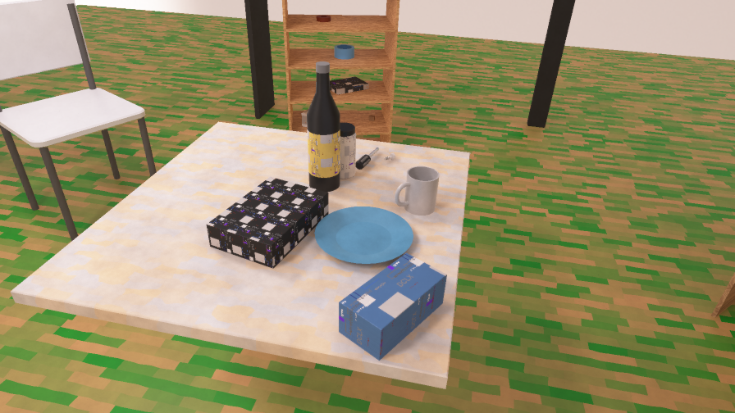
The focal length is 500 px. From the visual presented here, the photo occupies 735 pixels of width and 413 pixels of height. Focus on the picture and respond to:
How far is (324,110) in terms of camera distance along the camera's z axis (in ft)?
3.618

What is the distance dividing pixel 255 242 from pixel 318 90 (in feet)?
1.223

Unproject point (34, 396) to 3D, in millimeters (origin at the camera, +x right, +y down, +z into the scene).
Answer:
(-951, 543, 1425)

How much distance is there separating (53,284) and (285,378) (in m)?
0.782

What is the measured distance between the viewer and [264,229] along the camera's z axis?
97.1 cm

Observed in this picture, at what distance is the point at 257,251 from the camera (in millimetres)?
953

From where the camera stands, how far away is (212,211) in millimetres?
1118

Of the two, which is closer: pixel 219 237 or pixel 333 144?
pixel 219 237

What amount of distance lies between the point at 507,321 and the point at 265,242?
3.612 feet

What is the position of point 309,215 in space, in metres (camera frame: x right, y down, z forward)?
(-0.121, 0.020, 1.041)

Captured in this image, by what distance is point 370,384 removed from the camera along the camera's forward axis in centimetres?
149.5

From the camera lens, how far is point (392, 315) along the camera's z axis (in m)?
0.766

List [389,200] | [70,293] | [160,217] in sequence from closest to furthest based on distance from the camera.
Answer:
[70,293] < [160,217] < [389,200]

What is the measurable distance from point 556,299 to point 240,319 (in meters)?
1.358

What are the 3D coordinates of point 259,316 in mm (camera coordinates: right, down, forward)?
(-184, 188, 850)

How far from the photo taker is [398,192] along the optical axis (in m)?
1.096

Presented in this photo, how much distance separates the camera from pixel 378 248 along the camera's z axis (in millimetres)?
1016

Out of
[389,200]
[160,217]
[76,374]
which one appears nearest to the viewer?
[160,217]

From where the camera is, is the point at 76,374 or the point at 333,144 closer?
the point at 333,144

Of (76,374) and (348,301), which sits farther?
(76,374)

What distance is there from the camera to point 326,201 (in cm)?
109.7

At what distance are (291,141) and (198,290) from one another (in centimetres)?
64.5

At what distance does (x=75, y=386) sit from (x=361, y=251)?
41.28 inches
